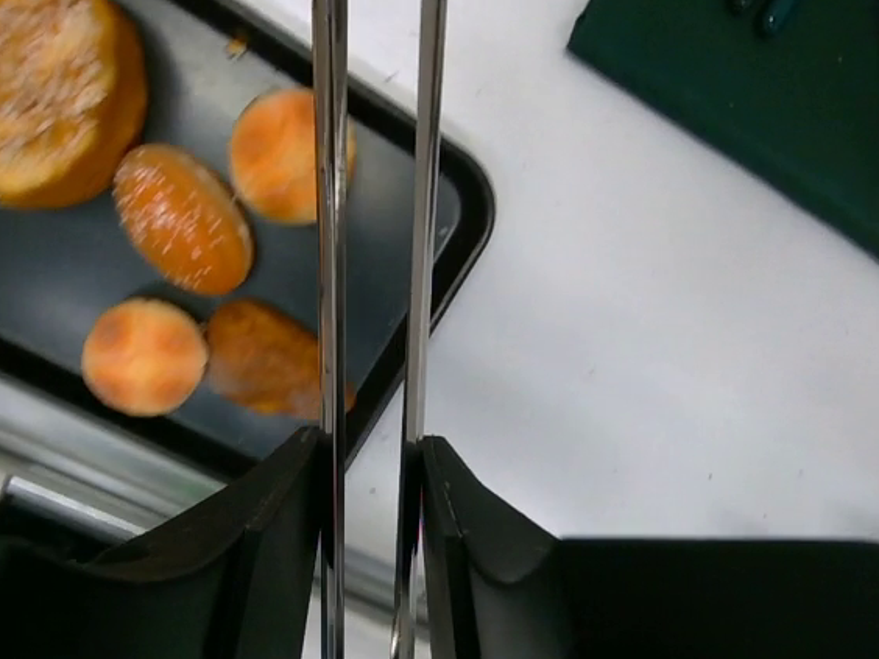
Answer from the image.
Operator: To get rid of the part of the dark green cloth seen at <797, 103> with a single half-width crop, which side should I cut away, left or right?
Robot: Right.
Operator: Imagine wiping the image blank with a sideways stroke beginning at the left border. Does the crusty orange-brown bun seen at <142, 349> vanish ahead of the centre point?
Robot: Yes.
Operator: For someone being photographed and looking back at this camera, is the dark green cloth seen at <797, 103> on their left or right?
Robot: Left.
